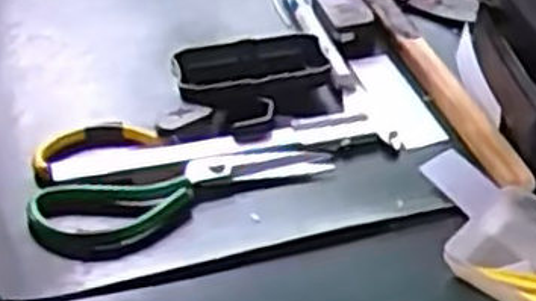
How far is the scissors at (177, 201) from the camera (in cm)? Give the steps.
Opposite edges: (26, 220), (336, 166)
Actual size across the view ~ 19.9 cm
Apparent size = sqrt((336 - 26)**2 + (220 - 166)**2) = 315 px
Focal length ~ 980 px
Depth = focal length * actual size / apparent size = 980 * 19.9 / 315 = 61.9 cm
